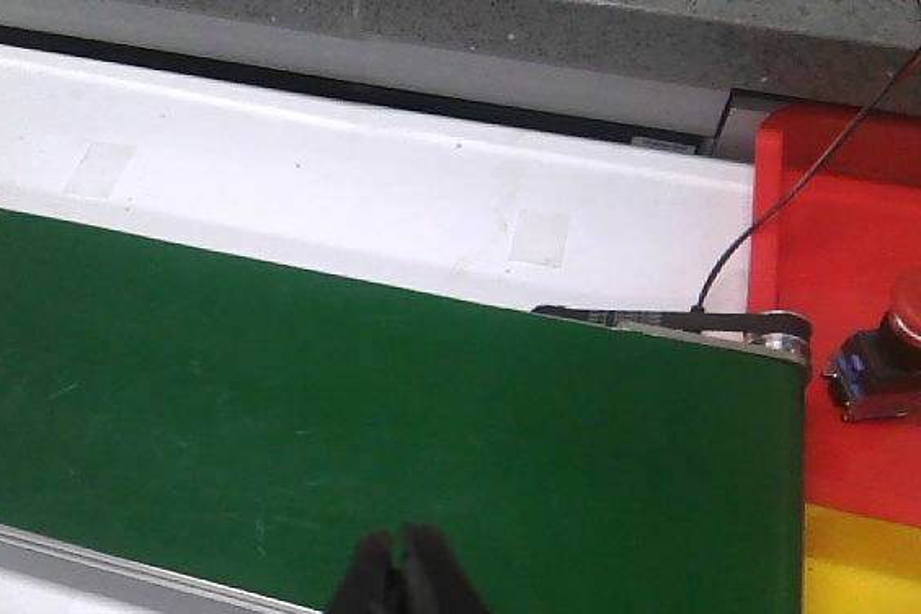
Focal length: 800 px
The green conveyor belt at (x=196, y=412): still ahead of the fingertips after they advance 10 cm in the direction they face?
[A] Yes [B] No
-> A
How far ahead, along the approach direction, is the red tray at (x=828, y=260) from the gripper fingers?
[A] 70.0 cm [B] 34.3 cm
-> B
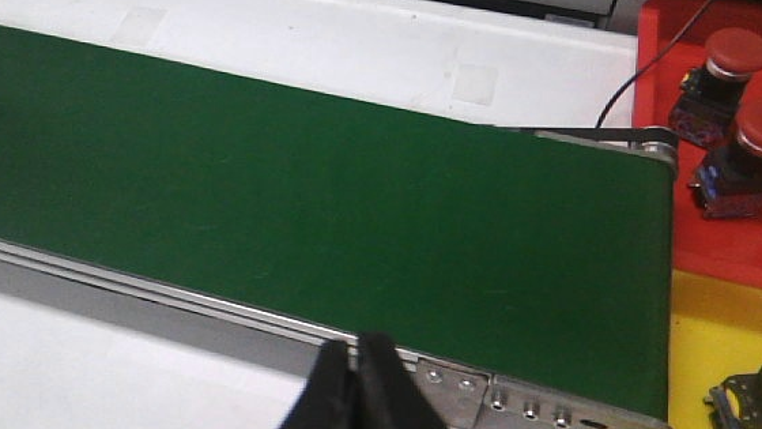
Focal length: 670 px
The red cap at (x=738, y=51): still ahead of the fingertips after they advance 20 cm in the direction they face?
[A] Yes [B] No
-> A
How far ahead, along the approach direction, is the red plastic tray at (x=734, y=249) from the gripper fingers?
[A] 13.3 cm [B] 28.5 cm
-> B
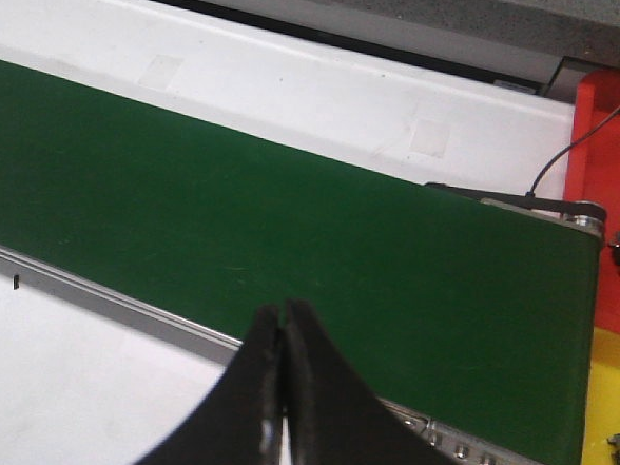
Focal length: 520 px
The green conveyor belt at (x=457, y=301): still ahead of the fingertips after they advance 35 cm in the direction they face?
[A] No [B] Yes
-> A
How far ahead, along the approach direction, is the red tray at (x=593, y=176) from the gripper fingers?
[A] 32.4 cm [B] 18.2 cm
-> A
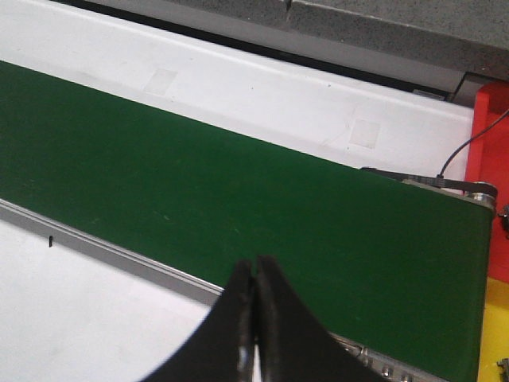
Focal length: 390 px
The red plastic tray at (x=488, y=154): still ahead of the fingertips after they advance 20 cm in the direction they face?
[A] Yes [B] No
-> A
